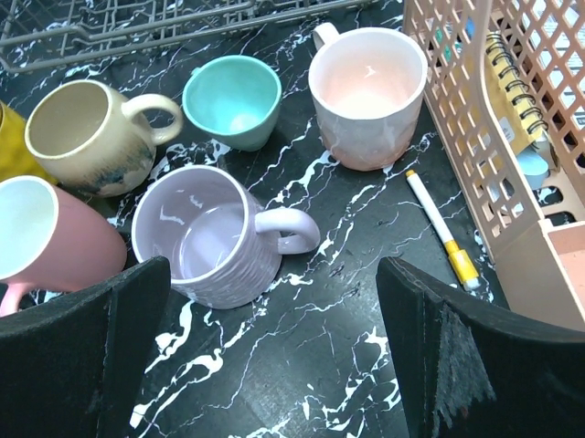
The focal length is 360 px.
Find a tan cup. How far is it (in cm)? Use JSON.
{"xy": [112, 157], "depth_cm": 31.3}
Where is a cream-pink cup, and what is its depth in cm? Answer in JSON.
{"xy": [59, 246], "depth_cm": 26.0}
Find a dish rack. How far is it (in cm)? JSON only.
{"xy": [59, 32], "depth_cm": 34.4}
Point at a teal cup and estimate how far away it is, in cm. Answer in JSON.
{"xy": [232, 95], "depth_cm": 36.5}
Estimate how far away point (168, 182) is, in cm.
27.6
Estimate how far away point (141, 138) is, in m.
0.334
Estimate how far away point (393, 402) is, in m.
0.267
